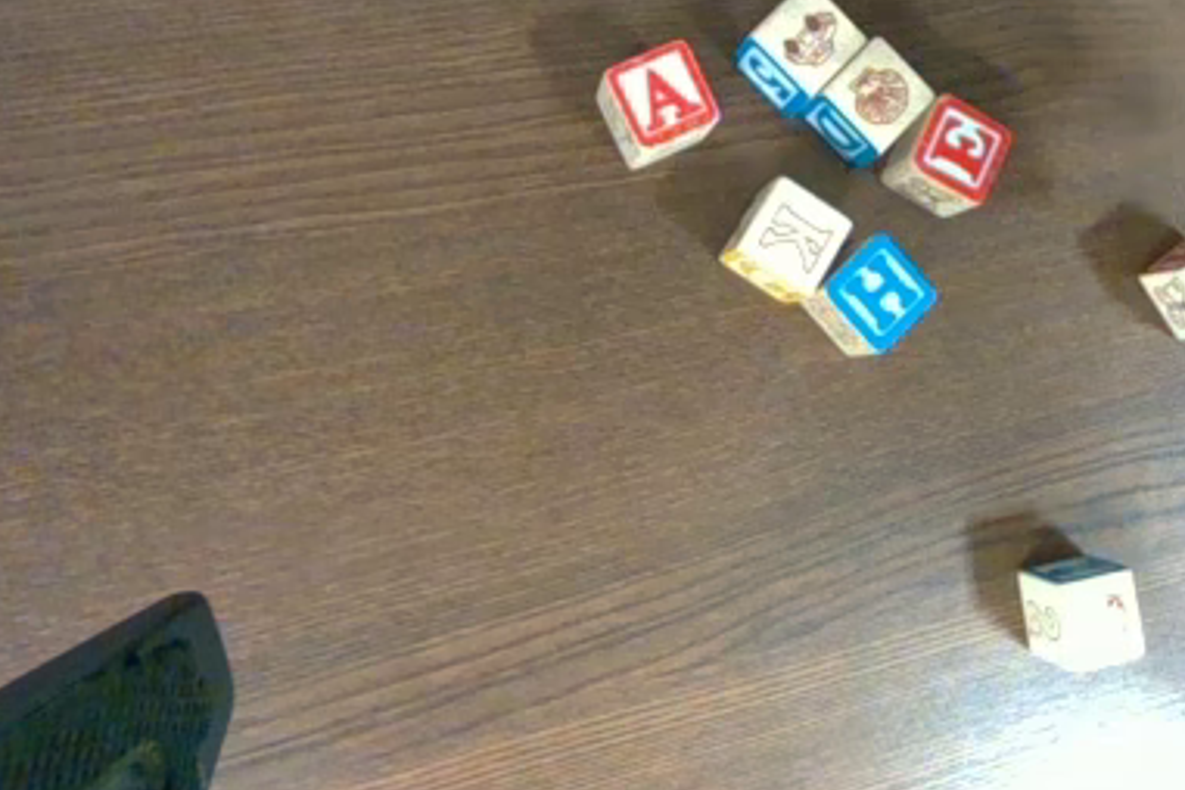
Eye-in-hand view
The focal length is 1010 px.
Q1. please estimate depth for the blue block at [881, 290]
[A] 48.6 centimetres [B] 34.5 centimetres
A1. [B] 34.5 centimetres

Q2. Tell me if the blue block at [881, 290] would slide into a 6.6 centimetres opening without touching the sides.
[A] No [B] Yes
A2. [B] Yes

